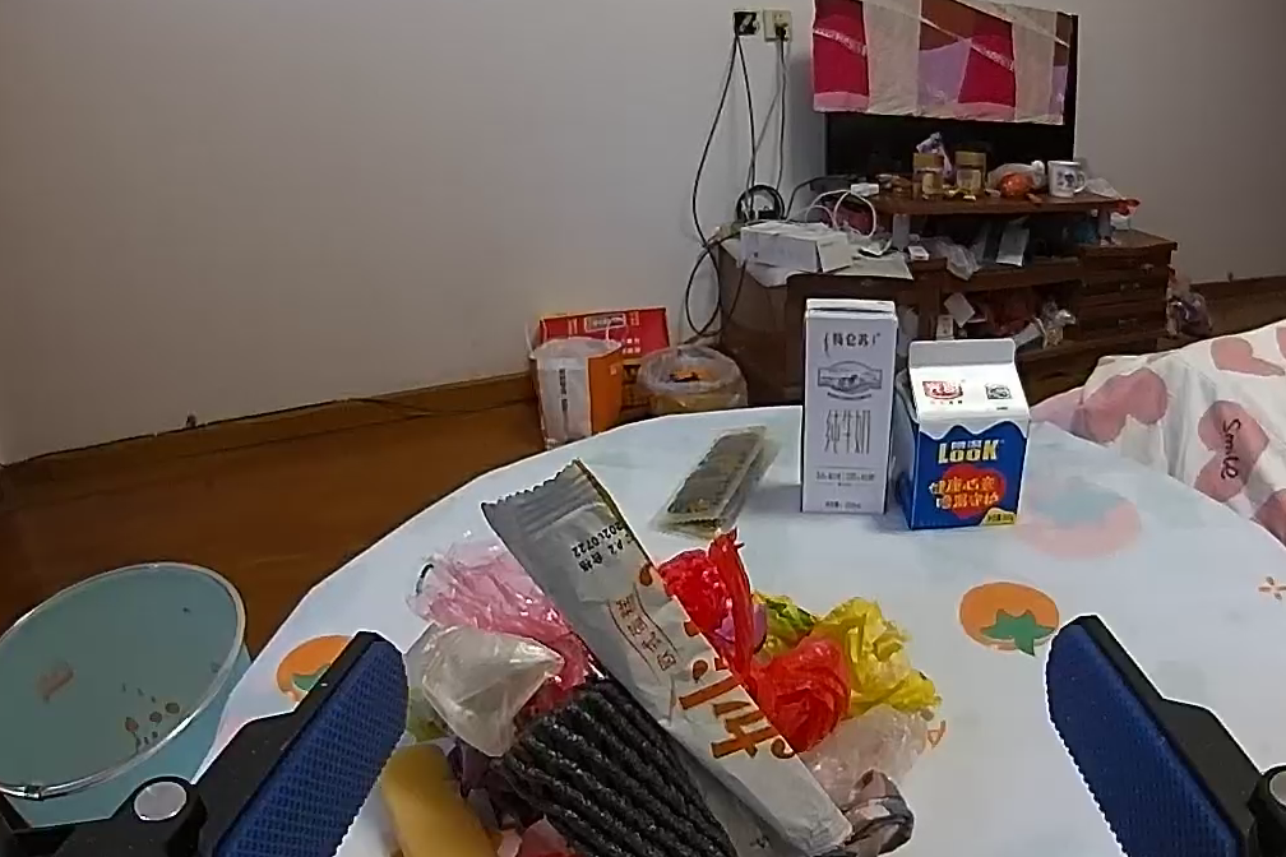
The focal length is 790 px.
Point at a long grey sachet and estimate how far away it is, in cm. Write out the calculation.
Pixel: (653, 647)
Endpoints: (634, 698), (707, 642)
Size in the image = sqrt((707 - 634)^2 + (698 - 642)^2) = 92 px
Physical size: about 2.6 cm
Distance = focal length * physical size / size in the image = 790 * 2.6 / 92 = 22.3 cm
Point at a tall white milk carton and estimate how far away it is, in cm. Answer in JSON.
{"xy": [847, 407], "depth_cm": 46.8}
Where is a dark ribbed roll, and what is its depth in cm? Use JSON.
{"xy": [666, 851], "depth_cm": 19.4}
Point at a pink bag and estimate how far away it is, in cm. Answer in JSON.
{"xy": [500, 596], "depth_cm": 27.4}
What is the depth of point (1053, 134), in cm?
228.7
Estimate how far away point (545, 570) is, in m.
0.200
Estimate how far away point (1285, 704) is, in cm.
28.4
